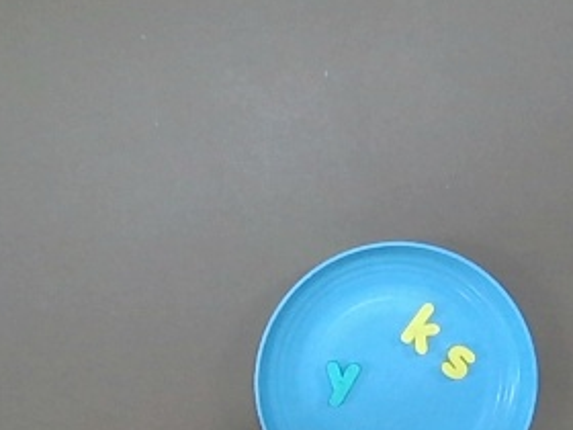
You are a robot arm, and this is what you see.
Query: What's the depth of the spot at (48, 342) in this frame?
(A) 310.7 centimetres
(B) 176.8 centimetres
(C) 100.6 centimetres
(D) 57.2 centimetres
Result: (D)
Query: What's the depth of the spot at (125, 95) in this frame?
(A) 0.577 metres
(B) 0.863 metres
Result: (A)
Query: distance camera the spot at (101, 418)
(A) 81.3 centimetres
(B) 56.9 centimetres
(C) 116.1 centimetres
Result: (B)
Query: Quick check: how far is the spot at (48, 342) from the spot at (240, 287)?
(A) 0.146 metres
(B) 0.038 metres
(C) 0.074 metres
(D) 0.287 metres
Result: (A)
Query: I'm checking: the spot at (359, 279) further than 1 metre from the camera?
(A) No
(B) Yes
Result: (A)
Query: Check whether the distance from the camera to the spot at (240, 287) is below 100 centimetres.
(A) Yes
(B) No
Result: (A)
